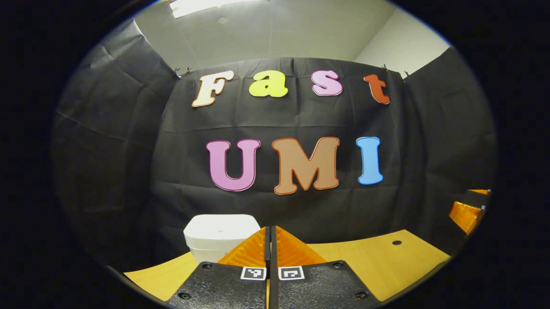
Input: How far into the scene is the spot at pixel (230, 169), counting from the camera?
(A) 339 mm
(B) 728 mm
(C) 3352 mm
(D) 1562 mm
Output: B
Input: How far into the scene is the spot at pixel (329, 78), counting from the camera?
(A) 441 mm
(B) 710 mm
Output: B
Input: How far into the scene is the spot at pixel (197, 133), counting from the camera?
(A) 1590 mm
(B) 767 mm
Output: B
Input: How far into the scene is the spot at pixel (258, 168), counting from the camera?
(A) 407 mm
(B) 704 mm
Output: B
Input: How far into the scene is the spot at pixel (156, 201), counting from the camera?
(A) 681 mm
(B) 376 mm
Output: A
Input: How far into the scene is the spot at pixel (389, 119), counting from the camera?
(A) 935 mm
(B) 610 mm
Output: B
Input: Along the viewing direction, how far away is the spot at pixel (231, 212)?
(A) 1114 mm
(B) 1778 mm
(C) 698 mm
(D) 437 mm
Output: C
